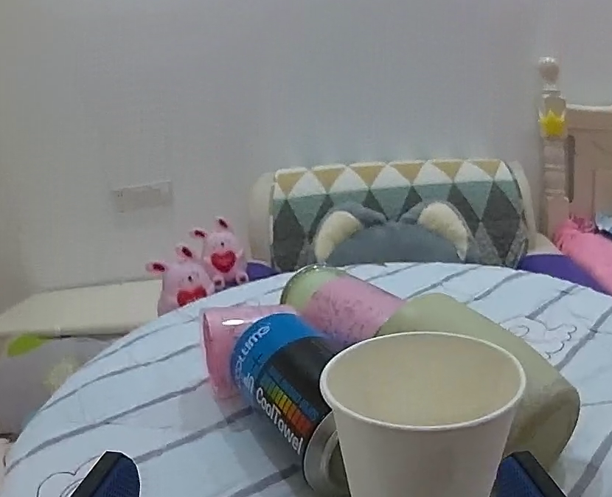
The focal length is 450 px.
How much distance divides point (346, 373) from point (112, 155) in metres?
1.484

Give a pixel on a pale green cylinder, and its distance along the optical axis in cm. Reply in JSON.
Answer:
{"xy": [546, 411], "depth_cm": 16.9}

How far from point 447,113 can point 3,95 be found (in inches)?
63.50

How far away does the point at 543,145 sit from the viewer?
116.6cm

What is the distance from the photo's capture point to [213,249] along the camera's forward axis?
1.012 m

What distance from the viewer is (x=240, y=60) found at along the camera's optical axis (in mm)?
1280

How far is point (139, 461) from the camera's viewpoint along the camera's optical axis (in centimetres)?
23.7

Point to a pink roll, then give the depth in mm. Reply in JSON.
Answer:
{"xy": [225, 352], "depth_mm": 278}

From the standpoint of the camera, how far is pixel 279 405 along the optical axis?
213mm

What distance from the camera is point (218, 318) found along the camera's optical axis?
0.291 meters

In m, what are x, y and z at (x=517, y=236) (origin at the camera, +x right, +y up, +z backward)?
(0.526, 0.045, -1.052)

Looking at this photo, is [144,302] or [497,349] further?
[144,302]

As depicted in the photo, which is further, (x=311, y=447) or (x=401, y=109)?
(x=401, y=109)

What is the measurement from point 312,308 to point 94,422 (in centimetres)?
17.9

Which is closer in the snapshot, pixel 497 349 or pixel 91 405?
pixel 497 349

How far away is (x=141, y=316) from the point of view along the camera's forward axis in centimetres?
119.3

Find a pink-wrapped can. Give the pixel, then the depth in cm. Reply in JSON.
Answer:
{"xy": [347, 300], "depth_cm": 30.1}

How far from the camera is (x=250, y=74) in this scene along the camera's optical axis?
1288 mm

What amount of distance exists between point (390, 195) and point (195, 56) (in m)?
0.739

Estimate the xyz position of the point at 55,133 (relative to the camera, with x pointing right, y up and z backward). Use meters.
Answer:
(-0.900, 0.454, -1.448)

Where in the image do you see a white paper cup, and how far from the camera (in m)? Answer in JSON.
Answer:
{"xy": [421, 447], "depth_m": 0.121}
